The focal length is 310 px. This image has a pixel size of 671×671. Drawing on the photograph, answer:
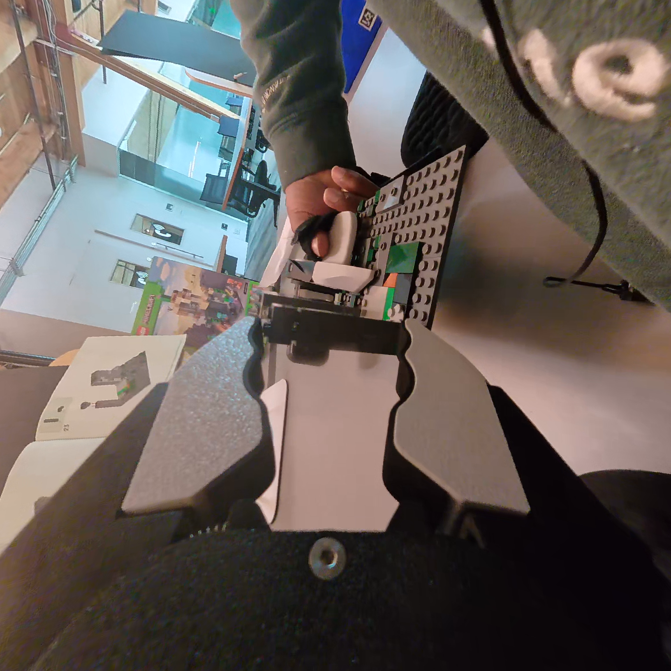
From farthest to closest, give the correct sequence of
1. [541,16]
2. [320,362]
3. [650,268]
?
[320,362], [650,268], [541,16]

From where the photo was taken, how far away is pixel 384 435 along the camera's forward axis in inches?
11.39

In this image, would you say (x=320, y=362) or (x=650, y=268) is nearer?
(x=650, y=268)

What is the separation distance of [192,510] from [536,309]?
0.662ft

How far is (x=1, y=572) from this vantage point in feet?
0.906

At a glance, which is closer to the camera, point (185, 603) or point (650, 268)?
point (185, 603)

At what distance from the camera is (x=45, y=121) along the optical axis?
4.462 m

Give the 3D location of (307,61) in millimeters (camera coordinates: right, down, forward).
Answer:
(-25, -241, 283)

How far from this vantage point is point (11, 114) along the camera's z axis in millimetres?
4017

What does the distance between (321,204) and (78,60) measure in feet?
20.618

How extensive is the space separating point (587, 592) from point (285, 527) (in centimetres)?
45.0

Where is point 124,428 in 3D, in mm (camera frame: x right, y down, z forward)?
(-50, 22, 74)

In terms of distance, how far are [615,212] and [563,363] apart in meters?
0.098

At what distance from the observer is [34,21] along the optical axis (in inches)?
147.39

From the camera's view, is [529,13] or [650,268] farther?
[650,268]

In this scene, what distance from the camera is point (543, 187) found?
115 millimetres

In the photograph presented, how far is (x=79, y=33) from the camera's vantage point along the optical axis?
3.928 m

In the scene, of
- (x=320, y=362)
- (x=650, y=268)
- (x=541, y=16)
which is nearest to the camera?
(x=541, y=16)

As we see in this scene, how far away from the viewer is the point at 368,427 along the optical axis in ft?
1.007

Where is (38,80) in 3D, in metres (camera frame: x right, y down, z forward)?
(-3.861, -3.299, 4.134)

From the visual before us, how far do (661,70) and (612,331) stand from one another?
0.157 meters

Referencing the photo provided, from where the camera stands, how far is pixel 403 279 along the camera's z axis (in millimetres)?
169

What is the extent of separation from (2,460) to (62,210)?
610.3 centimetres
